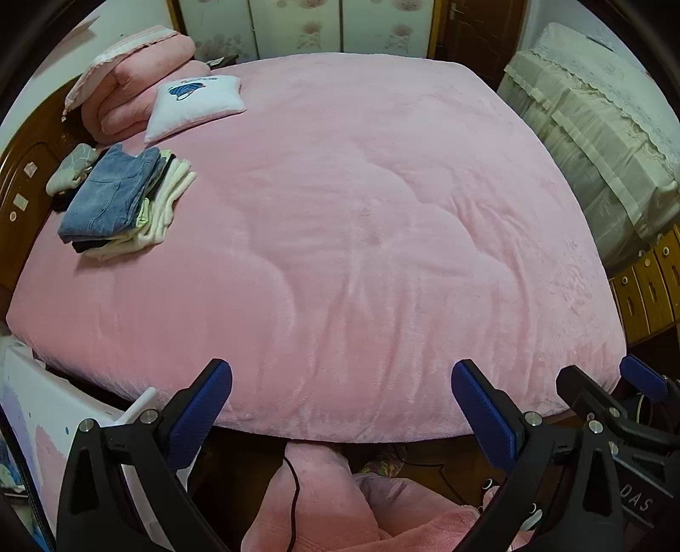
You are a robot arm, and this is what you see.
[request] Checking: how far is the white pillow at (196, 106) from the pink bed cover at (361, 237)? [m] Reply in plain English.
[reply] It's about 0.805 m.
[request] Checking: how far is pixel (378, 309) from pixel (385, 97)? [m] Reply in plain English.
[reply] It's about 0.785 m.
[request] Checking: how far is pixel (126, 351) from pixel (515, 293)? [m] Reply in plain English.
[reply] It's about 0.756 m.
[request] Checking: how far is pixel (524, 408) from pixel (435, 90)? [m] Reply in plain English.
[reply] It's about 1.101 m.
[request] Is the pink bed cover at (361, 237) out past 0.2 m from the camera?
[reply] yes
